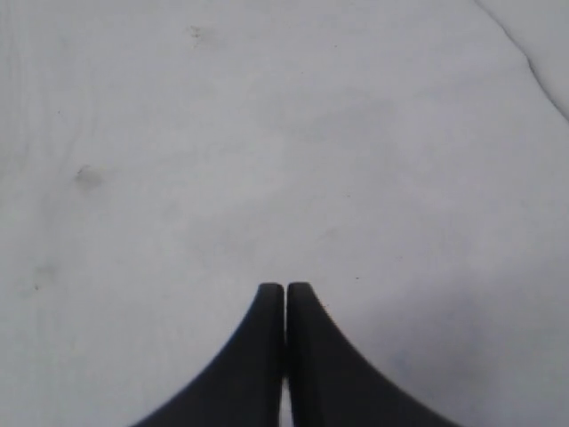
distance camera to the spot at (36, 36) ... 33.8 centimetres
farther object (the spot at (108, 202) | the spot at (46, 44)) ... the spot at (46, 44)
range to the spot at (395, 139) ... 31.2 centimetres
